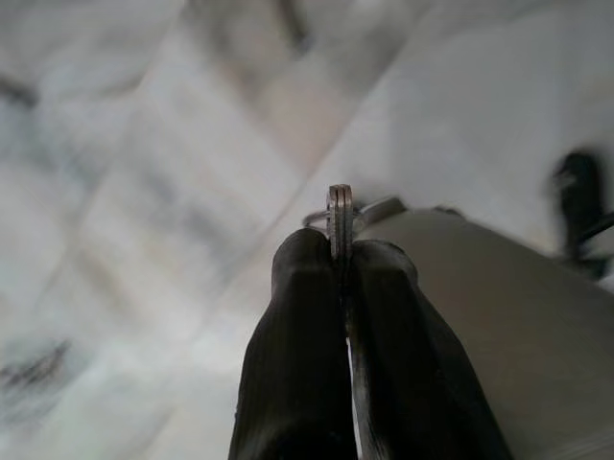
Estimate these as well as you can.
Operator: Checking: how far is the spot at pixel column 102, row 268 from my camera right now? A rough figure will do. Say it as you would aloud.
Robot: seventy-seven centimetres
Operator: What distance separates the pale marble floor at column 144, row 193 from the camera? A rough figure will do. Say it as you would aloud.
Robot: sixty-seven centimetres
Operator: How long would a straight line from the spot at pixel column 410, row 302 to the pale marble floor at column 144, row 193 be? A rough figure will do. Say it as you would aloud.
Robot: sixty-eight centimetres
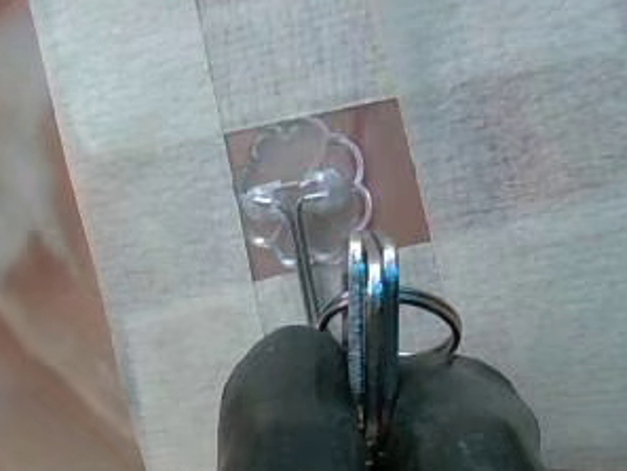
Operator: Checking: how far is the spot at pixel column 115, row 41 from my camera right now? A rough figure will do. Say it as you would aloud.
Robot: fifteen centimetres
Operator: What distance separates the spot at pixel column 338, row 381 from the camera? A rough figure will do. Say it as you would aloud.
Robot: nine centimetres
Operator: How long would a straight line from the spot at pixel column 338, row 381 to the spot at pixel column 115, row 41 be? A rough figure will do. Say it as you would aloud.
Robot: eight centimetres
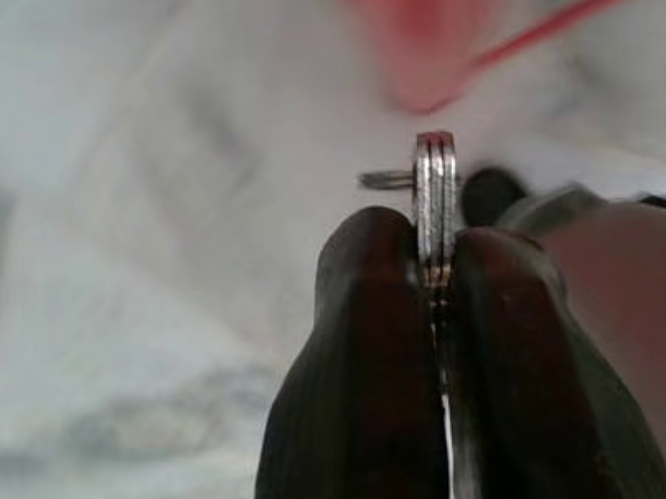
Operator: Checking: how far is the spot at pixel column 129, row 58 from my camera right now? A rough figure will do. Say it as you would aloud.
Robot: sixty centimetres
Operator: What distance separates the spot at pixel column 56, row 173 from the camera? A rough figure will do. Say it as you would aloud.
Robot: sixty-three centimetres
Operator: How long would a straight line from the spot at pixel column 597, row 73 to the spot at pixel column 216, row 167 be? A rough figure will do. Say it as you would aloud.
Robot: thirty-four centimetres
